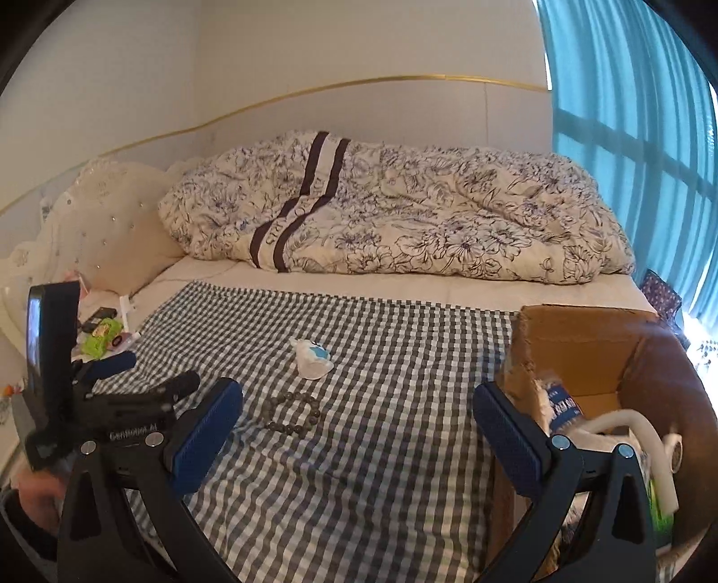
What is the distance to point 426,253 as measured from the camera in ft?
1.921

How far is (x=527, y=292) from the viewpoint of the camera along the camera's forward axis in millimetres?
510

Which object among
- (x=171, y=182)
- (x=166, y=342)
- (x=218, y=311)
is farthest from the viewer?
(x=171, y=182)

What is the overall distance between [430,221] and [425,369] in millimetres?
414

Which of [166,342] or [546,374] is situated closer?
[546,374]

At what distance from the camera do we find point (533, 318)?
24.1 cm

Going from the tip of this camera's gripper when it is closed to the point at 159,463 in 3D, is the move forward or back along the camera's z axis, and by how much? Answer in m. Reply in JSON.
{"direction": "back", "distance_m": 0.076}

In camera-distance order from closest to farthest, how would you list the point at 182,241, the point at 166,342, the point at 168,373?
the point at 168,373 → the point at 166,342 → the point at 182,241

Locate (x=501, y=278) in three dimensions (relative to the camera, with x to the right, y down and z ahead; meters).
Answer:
(0.312, -0.050, 0.550)

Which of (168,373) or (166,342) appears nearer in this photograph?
(168,373)

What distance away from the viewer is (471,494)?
0.225 m

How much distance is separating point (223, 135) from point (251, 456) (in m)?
1.793

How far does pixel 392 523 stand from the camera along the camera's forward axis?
8.11 inches

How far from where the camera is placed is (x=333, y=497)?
244 mm

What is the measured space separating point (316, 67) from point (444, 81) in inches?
25.51

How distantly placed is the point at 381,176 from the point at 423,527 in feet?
3.201

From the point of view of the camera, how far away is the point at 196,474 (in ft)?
0.211

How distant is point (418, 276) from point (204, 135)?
1752 millimetres

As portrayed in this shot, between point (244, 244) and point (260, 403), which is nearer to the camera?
point (260, 403)

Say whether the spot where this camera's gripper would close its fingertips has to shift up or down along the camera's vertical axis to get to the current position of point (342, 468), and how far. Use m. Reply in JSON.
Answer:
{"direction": "down", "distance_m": 0.155}

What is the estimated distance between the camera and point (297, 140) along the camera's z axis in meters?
0.914

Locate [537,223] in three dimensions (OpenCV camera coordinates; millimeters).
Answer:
(443, -194, 565)

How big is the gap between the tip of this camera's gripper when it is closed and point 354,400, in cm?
25.1

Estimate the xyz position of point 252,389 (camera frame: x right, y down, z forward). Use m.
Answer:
(-0.162, 0.135, 0.390)

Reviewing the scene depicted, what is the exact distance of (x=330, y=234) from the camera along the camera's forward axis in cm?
70.4

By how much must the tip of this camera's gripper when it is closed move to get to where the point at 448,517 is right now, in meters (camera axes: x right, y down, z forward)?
(0.091, 0.184, 0.078)

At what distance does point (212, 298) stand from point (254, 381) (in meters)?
0.324
